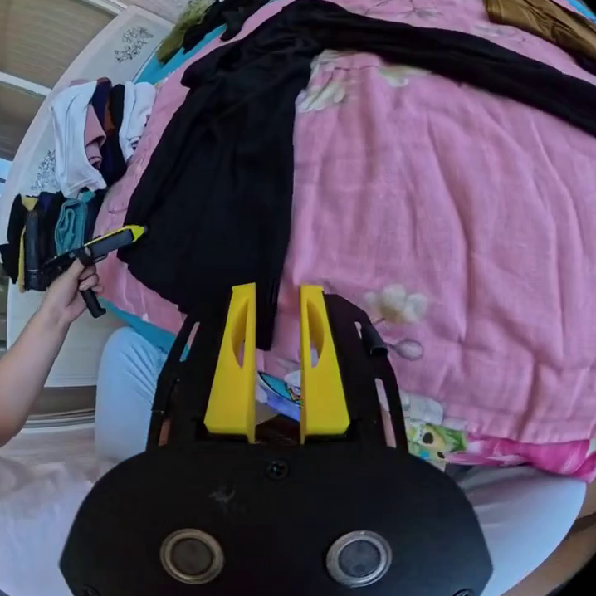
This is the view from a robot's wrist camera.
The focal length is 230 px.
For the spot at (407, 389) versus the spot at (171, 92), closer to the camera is the spot at (407, 389).
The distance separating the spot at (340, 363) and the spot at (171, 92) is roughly 766 millimeters.
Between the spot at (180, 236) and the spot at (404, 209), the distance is 256 millimeters.
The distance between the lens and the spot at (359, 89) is 164 millimeters.
